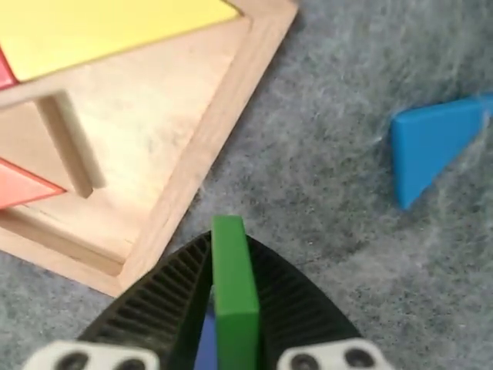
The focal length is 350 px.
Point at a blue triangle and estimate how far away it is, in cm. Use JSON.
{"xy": [431, 142], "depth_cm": 11.8}
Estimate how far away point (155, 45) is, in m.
0.11
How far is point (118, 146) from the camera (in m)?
0.12
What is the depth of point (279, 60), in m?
0.12
